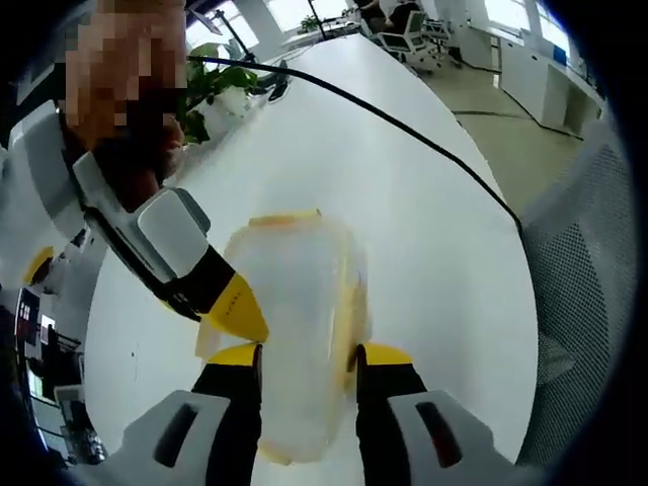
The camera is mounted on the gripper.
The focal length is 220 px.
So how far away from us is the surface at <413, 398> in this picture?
5.4 centimeters

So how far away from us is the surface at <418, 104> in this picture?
29.2 centimeters

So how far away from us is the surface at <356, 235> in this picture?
22.0 centimeters

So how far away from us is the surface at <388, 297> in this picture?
18.0 centimeters

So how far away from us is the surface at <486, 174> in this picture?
19.1 centimeters

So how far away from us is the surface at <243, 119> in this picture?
49.1 centimeters

